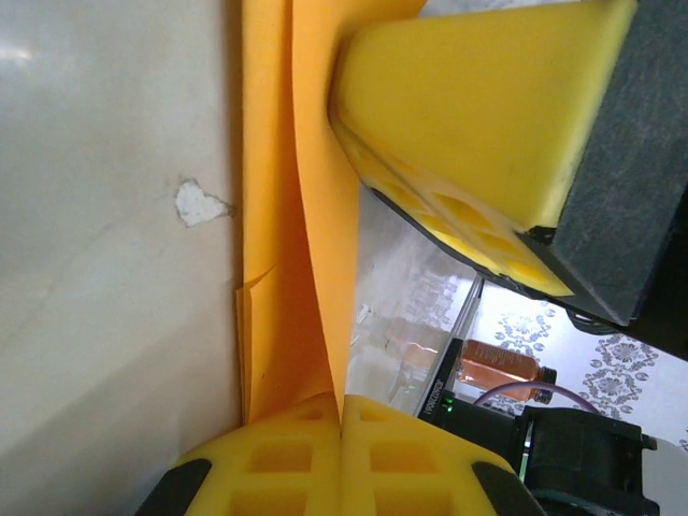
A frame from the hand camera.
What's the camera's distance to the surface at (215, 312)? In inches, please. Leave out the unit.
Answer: 2.5
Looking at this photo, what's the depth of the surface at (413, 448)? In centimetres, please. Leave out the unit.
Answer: 7.2
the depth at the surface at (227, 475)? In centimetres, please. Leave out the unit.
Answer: 6.0
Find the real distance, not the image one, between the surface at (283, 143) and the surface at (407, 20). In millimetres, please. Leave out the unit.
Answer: 27
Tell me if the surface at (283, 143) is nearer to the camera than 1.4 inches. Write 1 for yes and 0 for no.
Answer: 0
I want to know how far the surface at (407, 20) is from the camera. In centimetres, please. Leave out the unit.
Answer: 6.3
